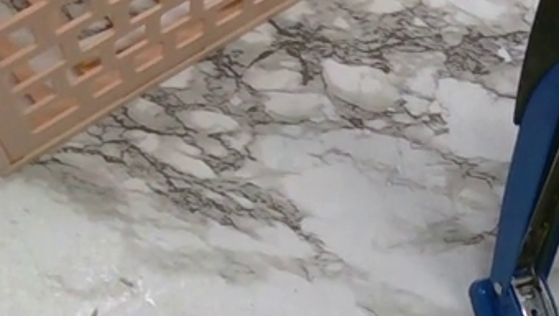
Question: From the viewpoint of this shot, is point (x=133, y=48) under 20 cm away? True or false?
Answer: False.

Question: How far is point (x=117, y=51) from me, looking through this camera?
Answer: 29.6 cm.

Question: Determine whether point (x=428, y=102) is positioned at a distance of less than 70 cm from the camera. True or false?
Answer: True.

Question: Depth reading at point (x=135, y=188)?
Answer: 32.4 cm.

